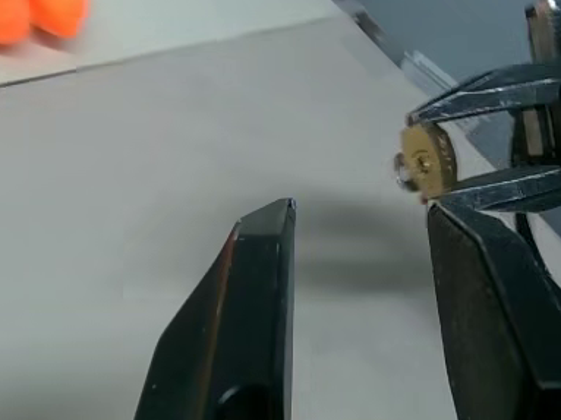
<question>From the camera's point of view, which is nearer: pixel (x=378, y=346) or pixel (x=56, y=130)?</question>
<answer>pixel (x=56, y=130)</answer>
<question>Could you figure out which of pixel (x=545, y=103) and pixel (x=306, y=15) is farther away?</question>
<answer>pixel (x=306, y=15)</answer>
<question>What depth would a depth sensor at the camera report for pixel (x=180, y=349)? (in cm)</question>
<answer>about 6.9 cm</answer>
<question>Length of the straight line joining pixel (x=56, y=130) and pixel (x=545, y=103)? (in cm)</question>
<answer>about 18.4 cm</answer>
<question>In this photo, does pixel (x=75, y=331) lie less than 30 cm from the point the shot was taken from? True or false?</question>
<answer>true</answer>
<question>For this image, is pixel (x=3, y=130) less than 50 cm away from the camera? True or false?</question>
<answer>true</answer>
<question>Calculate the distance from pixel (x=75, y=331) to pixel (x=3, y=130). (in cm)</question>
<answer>about 8.3 cm</answer>
